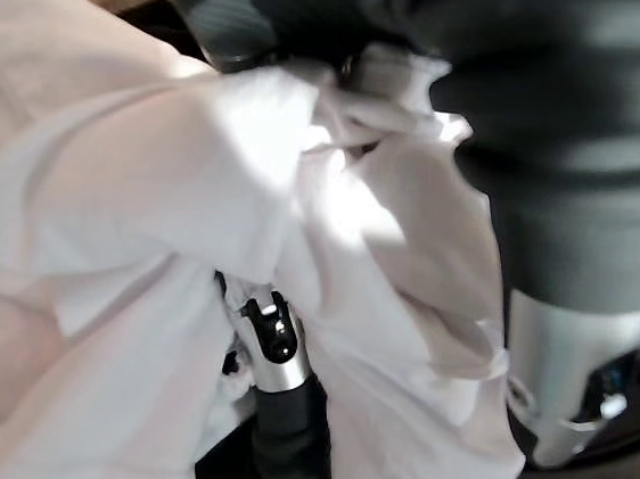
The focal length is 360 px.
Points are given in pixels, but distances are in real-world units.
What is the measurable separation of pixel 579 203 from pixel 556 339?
0.038m

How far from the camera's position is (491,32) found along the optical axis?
5.8 centimetres

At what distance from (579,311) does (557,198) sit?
0.031 meters

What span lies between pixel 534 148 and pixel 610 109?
1.2 cm

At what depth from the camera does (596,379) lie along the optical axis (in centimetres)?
8.4

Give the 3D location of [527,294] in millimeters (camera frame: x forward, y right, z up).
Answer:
(84, 51, -13)

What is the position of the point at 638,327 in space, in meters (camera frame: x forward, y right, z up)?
(0.077, 0.073, -0.020)

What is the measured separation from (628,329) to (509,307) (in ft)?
0.082

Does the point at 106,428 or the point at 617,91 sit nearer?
the point at 617,91

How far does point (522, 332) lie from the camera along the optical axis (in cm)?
9.0

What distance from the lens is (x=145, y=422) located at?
13.2 cm

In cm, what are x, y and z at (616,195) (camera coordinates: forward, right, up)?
(6.2, 5.3, 0.8)

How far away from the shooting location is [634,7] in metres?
0.060

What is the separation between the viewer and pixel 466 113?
7.2 centimetres

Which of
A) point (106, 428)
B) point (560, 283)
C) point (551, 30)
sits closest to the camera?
point (551, 30)

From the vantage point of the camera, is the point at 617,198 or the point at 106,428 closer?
the point at 617,198

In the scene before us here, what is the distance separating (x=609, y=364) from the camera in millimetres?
81

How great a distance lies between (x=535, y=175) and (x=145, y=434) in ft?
0.495

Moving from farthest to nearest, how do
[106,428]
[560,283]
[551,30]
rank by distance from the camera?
1. [106,428]
2. [560,283]
3. [551,30]

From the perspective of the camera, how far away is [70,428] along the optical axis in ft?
0.398

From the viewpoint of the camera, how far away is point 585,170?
62mm

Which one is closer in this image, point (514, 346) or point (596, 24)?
point (596, 24)
